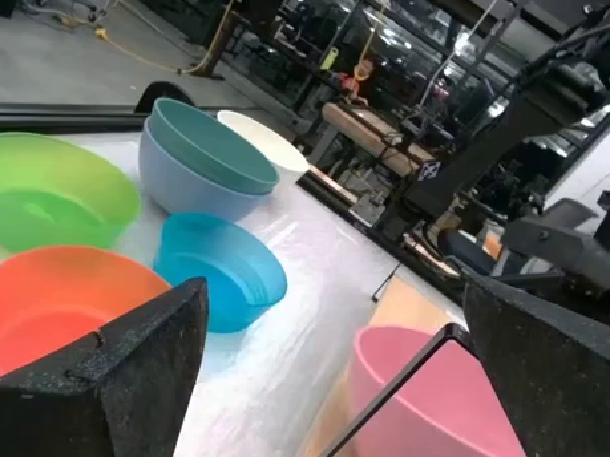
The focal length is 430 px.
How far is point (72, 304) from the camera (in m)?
0.269
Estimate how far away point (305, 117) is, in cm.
381.2
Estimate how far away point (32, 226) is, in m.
0.283
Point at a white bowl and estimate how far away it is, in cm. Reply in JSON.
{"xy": [275, 146], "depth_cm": 70.4}
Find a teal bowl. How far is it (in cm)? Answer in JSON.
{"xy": [186, 142], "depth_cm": 37.3}
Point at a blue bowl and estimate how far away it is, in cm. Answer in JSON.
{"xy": [210, 250], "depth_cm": 40.2}
